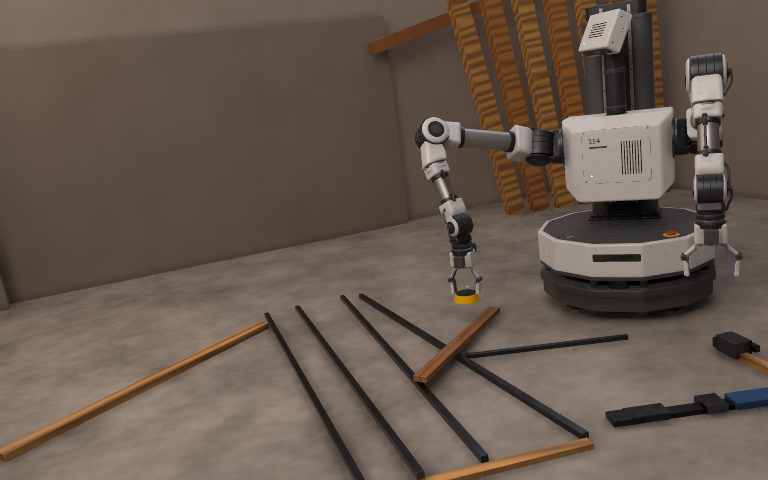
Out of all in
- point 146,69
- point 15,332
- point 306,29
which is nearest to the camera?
point 15,332

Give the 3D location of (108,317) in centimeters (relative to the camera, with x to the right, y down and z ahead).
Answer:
(-118.2, 33.2, 279.0)

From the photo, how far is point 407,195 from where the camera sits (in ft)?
12.994

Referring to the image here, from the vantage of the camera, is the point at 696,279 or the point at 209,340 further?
the point at 209,340

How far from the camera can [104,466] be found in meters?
1.572

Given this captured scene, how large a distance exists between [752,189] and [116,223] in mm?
3319

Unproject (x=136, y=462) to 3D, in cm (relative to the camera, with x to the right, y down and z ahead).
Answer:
(-59.8, 53.7, 157.1)

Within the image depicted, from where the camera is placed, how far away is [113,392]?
2.000 meters

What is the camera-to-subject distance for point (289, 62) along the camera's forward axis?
11.558 feet

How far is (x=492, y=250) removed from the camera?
3066 millimetres

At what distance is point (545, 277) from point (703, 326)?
1.704 ft

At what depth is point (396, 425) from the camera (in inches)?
62.45

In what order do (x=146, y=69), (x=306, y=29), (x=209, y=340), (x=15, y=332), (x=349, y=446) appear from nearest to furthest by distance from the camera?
(x=349, y=446) < (x=209, y=340) < (x=15, y=332) < (x=146, y=69) < (x=306, y=29)

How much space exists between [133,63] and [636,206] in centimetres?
247.2

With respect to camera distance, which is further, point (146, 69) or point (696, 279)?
point (146, 69)

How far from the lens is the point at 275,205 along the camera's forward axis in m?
3.625

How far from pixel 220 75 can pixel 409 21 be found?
45.20 inches

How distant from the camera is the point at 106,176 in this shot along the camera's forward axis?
3.292 m

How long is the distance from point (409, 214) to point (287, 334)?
182.0cm

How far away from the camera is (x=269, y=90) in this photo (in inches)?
138.17

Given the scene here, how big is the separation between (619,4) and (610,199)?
0.634 metres

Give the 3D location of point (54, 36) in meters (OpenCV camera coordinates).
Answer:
(-1.599, -0.988, 3.157)

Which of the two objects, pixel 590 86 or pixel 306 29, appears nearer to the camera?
pixel 590 86
